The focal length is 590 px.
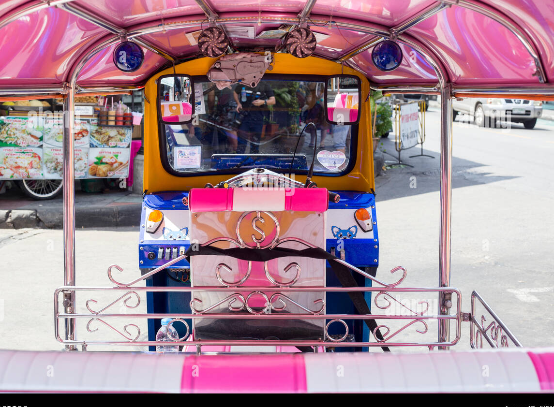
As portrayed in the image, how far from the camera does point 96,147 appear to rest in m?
10.3

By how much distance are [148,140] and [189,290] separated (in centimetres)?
211

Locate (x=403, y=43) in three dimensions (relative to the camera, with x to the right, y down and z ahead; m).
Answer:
(0.74, -0.93, 3.46)

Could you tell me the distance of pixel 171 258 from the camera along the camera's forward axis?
3.85 metres

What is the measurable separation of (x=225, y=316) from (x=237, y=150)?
2.02 meters

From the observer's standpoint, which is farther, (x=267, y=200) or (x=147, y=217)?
(x=147, y=217)

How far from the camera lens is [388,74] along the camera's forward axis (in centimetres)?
438

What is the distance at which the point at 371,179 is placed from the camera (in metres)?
4.72

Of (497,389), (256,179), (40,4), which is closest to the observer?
(497,389)

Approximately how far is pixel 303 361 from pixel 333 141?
292 cm

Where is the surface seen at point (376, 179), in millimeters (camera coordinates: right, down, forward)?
(2287, -560, 13591)

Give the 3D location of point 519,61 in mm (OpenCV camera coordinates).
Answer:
(1211, -708, 2965)

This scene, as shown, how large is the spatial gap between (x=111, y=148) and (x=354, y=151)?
679cm

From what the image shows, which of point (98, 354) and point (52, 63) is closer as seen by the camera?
point (98, 354)

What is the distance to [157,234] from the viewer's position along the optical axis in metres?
3.99

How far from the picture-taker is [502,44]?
290 centimetres

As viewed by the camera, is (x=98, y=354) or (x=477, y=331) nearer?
(x=98, y=354)

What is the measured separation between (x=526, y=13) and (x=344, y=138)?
7.50 feet

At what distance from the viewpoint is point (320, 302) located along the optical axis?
3059mm

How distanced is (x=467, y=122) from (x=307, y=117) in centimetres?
2061

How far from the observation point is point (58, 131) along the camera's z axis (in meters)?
10.2

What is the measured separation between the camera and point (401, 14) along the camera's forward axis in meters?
2.93

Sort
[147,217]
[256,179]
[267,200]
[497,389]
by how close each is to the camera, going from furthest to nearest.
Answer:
1. [147,217]
2. [256,179]
3. [267,200]
4. [497,389]
